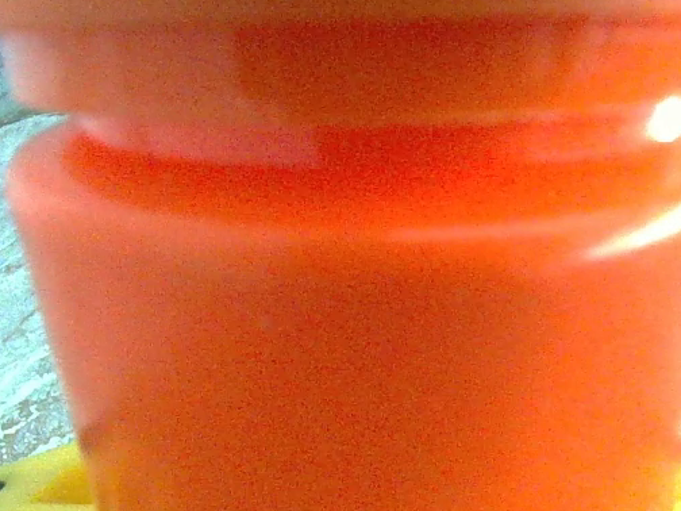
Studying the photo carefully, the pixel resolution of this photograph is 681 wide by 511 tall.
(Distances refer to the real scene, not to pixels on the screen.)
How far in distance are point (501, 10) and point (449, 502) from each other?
0.04 metres

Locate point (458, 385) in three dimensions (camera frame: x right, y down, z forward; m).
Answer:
(0.011, 0.012, 0.048)

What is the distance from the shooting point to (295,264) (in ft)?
0.15

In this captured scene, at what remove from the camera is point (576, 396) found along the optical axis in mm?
50

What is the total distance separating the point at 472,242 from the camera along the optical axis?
45 millimetres

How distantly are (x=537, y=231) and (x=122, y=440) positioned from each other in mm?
47

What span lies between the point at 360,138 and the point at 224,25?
15 millimetres

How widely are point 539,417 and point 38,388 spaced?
42.8cm

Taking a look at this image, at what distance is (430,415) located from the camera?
0.05 m

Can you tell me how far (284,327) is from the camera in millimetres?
47

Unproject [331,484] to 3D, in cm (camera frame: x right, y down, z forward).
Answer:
(-0.1, 2.2, 5.1)

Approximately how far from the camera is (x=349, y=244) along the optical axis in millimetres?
44

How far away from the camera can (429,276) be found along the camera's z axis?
0.04 meters

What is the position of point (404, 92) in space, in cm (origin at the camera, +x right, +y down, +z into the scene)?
(0.6, -1.4, 4.5)

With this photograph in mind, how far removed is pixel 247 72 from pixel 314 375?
27 millimetres

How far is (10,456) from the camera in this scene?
1.193 feet

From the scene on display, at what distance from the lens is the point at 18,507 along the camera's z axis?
6.1 cm

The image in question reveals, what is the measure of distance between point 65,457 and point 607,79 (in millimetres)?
78
